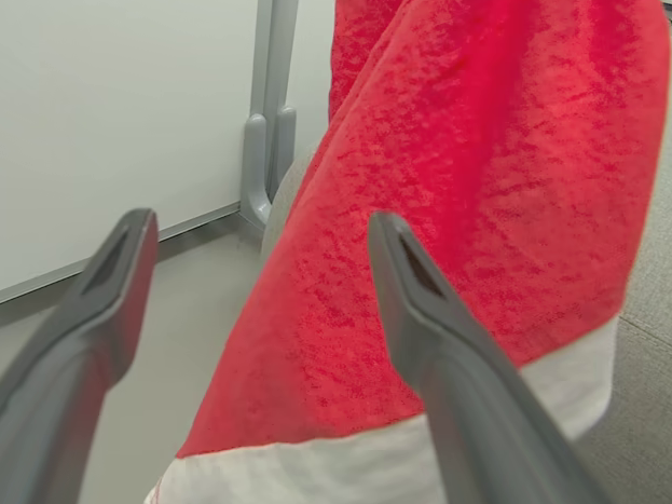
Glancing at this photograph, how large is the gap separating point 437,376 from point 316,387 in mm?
76

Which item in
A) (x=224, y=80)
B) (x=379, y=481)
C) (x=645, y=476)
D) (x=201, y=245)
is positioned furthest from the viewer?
(x=201, y=245)

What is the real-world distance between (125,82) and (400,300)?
634mm

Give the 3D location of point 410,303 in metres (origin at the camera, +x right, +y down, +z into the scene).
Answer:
(0.011, 0.008, 0.083)

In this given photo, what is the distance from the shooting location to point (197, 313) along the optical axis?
0.777 m

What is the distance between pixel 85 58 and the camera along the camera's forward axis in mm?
559

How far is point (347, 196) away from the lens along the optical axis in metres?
0.155

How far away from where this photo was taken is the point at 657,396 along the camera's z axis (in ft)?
1.295

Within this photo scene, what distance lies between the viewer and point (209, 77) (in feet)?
2.334

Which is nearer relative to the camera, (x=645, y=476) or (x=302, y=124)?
(x=645, y=476)

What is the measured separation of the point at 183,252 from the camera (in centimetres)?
88.6

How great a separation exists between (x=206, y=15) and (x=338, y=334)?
0.630 m

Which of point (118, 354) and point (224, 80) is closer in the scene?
point (118, 354)

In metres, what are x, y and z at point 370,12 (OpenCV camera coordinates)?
(0.014, -0.093, 0.201)

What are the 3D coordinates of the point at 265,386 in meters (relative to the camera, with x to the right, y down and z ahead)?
(-0.020, 0.038, 0.152)

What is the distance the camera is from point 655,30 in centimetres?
15.6

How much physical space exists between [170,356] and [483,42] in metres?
0.639

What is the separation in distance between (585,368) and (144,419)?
58.4 centimetres

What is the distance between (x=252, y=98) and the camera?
0.796 metres

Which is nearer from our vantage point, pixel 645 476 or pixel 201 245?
pixel 645 476

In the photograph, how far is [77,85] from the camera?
0.568m

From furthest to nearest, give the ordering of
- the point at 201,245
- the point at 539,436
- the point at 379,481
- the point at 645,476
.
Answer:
the point at 201,245
the point at 645,476
the point at 379,481
the point at 539,436

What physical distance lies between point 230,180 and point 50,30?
0.385 metres
